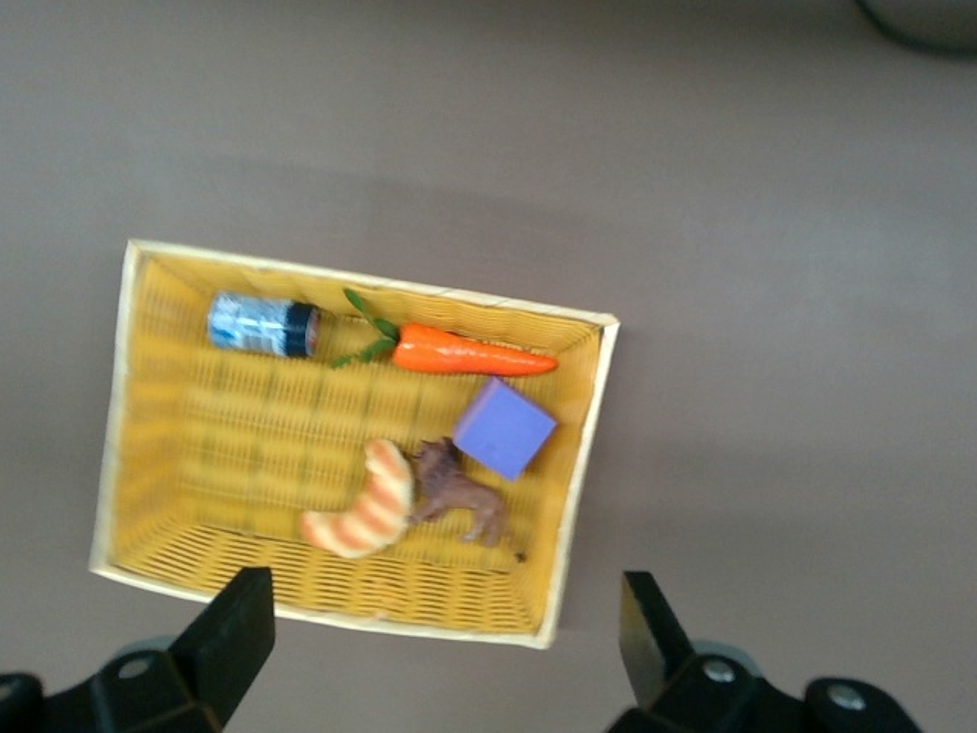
The lateral shift required before the jaws line up with the yellow basket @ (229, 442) is 8.9 inches left.
The forward distance from the fingertips along the gripper's axis to the yellow basket is 14.7 inches.
